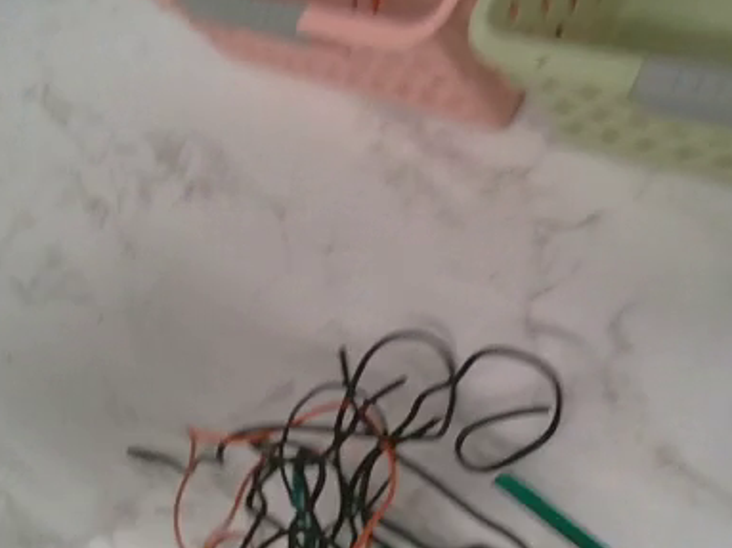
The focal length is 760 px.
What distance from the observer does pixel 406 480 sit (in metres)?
0.297

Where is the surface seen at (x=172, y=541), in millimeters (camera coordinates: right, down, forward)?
(-89, 123, 341)

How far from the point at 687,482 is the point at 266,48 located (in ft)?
0.899

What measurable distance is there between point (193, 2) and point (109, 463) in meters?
0.223

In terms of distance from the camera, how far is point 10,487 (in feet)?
1.333

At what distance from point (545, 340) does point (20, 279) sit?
33.2 cm

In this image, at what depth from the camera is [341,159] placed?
379 millimetres

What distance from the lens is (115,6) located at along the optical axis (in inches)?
20.81

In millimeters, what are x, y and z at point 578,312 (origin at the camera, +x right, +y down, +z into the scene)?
(82, 15, 289)

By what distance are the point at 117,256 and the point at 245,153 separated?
9.5cm

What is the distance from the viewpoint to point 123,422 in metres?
0.384

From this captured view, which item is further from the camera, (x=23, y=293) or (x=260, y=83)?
(x=23, y=293)

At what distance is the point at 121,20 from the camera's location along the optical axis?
51.9cm

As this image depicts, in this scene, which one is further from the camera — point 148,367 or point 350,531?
point 148,367

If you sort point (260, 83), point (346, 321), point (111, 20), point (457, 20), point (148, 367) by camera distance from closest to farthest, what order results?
point (457, 20), point (346, 321), point (148, 367), point (260, 83), point (111, 20)

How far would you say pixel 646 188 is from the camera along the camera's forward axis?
29.5 cm

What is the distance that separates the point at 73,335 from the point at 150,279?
5.8 centimetres

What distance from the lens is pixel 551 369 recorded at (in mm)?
286

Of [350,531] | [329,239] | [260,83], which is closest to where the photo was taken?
[350,531]

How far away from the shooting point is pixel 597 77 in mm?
229

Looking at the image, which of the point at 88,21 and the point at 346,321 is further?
the point at 88,21

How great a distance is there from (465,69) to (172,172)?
20.7cm

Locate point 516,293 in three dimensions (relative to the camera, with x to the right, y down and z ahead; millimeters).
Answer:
(61, 8, 305)
